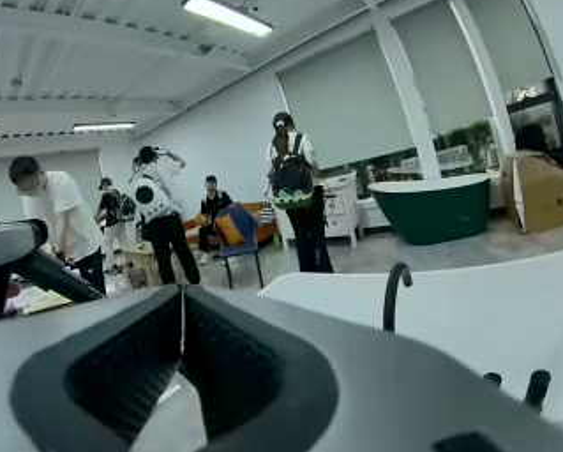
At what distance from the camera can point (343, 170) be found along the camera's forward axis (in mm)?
3661

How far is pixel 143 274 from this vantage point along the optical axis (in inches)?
115.64

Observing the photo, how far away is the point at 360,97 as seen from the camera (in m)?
3.243

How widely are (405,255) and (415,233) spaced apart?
0.767ft

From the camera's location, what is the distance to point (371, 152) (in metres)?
3.459

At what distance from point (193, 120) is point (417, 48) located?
357.0cm

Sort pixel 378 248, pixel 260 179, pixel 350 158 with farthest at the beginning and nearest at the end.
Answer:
pixel 260 179
pixel 350 158
pixel 378 248

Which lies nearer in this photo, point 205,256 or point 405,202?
point 405,202

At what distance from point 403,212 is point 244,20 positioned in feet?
7.688

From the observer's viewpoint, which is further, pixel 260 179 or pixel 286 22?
pixel 260 179

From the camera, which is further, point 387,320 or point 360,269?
point 360,269

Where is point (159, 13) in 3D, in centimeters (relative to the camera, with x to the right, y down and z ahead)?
(-99.0, -189.8, 171.2)

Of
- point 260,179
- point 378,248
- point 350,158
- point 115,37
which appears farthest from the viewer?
point 260,179

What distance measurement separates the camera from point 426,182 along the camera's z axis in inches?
112.61

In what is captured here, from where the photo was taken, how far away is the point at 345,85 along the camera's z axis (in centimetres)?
325.5

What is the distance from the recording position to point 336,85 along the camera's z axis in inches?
129.65

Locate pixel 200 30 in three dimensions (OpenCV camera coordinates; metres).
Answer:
(-0.757, -2.071, 2.261)

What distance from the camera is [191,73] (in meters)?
3.192

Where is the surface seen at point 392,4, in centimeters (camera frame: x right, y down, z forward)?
(155.2, -246.3, 258.8)

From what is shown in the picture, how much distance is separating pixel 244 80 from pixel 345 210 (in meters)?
2.420

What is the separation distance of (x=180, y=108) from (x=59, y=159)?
2.351 m

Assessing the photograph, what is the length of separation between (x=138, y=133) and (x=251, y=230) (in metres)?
3.192

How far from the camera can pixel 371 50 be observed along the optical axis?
297.7 cm
